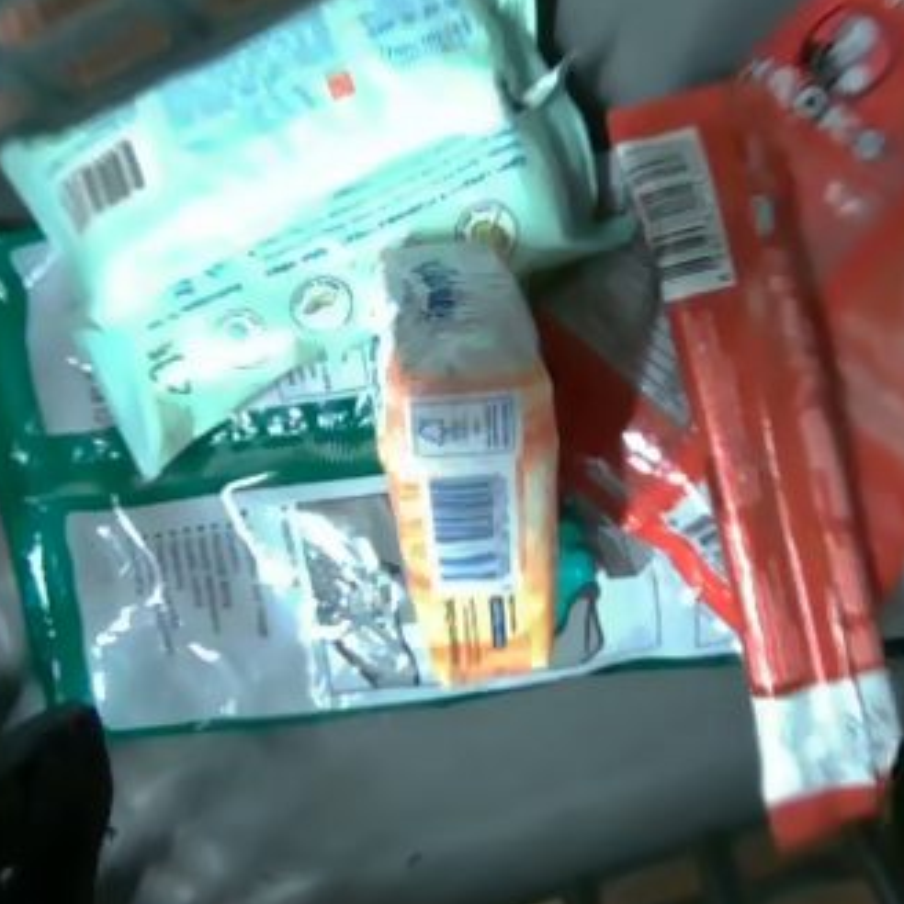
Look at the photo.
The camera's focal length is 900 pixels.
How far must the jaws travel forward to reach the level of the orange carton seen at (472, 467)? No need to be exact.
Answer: 2 in.
